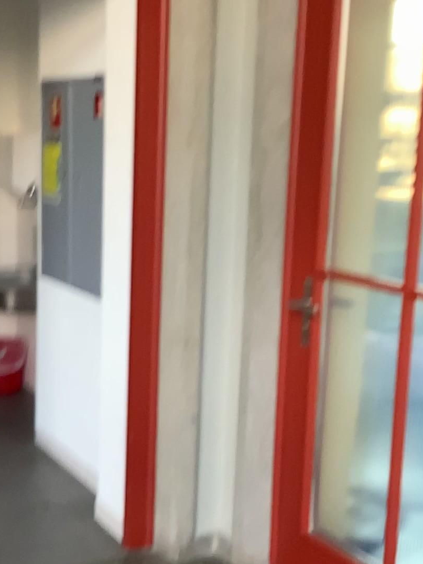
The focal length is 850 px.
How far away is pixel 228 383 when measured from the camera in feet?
10.0

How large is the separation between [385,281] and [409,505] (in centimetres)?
72

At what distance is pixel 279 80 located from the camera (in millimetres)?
2795

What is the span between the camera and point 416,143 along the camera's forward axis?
2.30m

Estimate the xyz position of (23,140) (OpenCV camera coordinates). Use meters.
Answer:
(-1.10, -0.83, 4.94)

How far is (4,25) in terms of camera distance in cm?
487

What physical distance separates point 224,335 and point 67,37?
1.52 metres

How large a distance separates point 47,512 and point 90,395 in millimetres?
502

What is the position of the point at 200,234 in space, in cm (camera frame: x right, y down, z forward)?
(-4, -17, 294)

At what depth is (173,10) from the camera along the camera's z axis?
277 cm

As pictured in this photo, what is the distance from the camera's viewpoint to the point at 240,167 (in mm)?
2937

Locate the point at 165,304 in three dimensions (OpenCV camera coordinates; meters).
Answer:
(-0.16, 0.08, 2.92)

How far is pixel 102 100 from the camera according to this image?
3281 mm

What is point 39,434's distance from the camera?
13.4ft

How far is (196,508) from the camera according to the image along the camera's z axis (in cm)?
309
